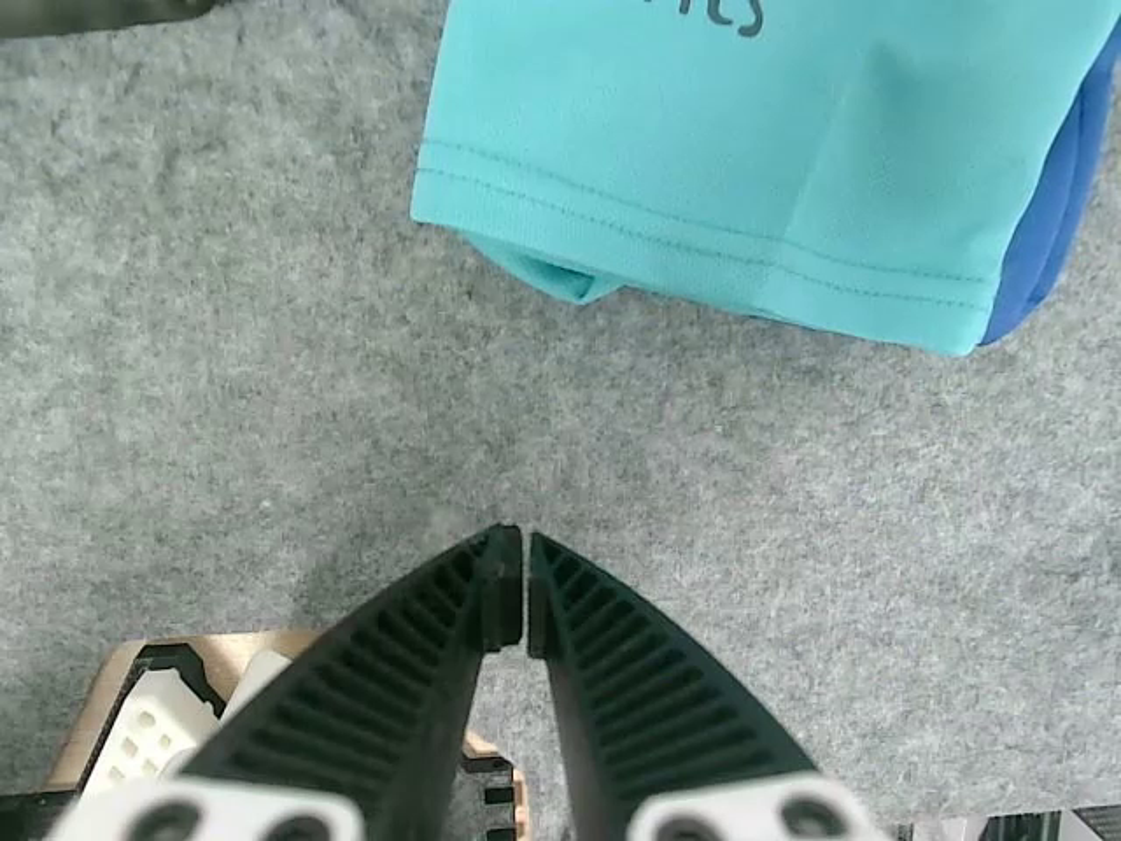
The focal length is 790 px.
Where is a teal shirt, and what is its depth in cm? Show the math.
Position in the image: (803, 162)
Edges: (417, 176), (1037, 176)
Span in the image = 1037 - 417 = 620 px
Physical span ≈ 13.9 cm
Distance = focal length · physical span / span in the image = 790 · 13.9 / 620 = 17.7 cm
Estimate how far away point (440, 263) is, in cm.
22.1
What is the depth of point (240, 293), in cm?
21.8
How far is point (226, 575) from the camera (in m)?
0.240
